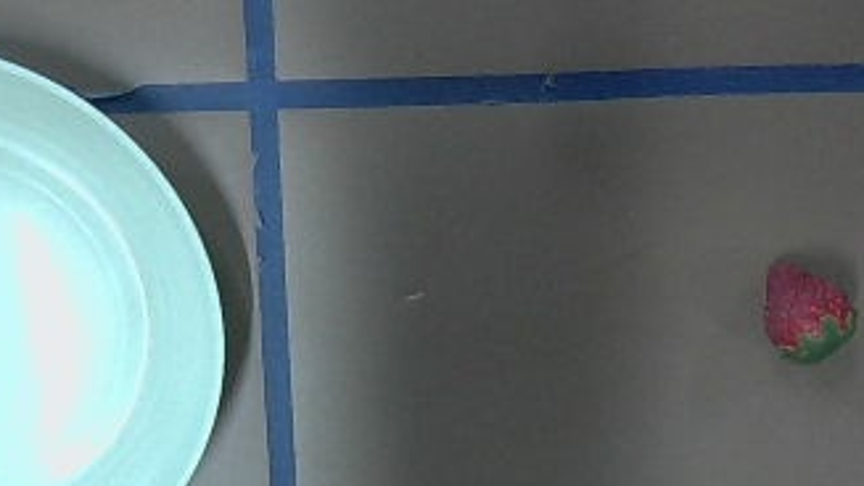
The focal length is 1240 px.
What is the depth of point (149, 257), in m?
0.429
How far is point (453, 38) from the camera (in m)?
0.427
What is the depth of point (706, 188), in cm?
44.4
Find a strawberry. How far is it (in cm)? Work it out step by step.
Position in the image: (809, 310)
Opposite edges: (767, 299), (848, 339)
Size in the image = sqrt((848 - 767)**2 + (339 - 299)**2) = 90 px
True size ~ 3.1 cm
Distance = focal length * true size / size in the image = 1240 * 3.1 / 90 = 42.7 cm
